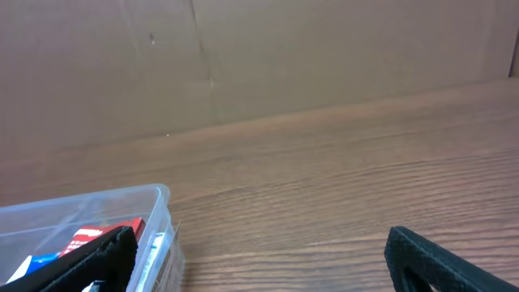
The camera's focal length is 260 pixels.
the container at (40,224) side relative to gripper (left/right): Left.
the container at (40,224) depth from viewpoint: 29.1 centimetres.
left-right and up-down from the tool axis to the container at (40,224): 24.3 centimetres left and 13.1 centimetres down.
